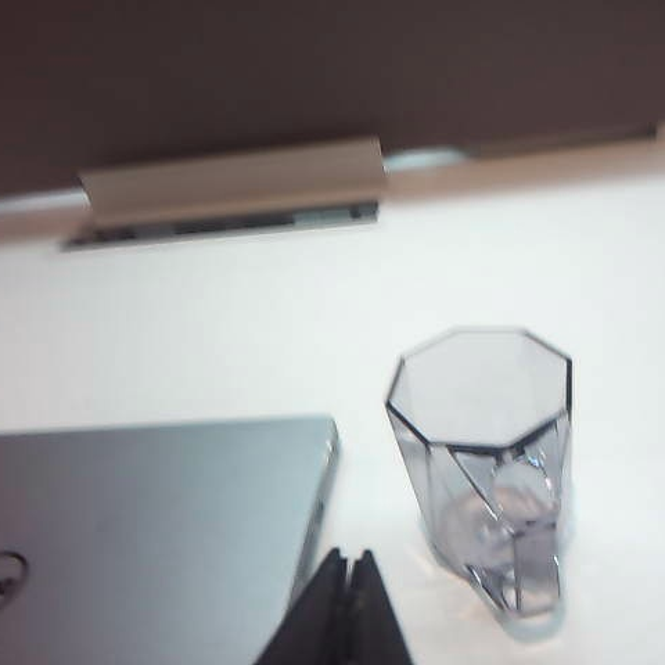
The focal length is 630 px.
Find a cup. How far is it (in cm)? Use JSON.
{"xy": [489, 464], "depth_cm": 23.5}
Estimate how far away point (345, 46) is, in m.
0.659
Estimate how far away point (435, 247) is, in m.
0.588
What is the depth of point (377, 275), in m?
0.560
